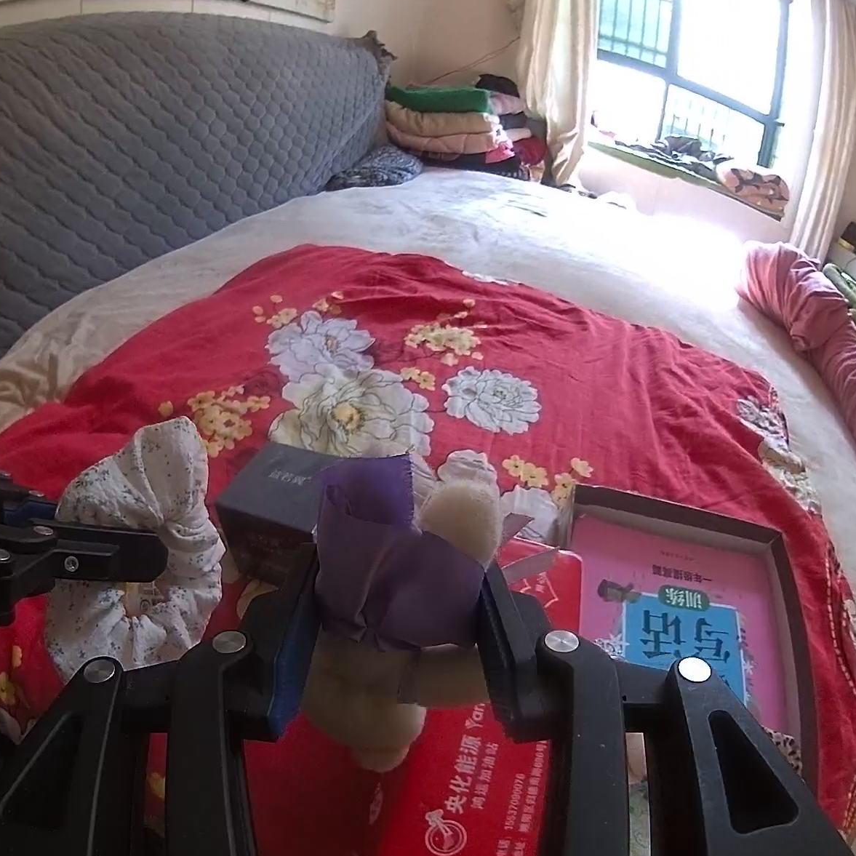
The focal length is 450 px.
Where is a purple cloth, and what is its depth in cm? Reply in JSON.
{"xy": [401, 566], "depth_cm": 9.4}
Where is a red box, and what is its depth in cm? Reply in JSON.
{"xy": [473, 799], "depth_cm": 13.2}
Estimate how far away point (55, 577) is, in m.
0.100
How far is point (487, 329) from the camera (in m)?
0.568
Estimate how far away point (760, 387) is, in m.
0.518
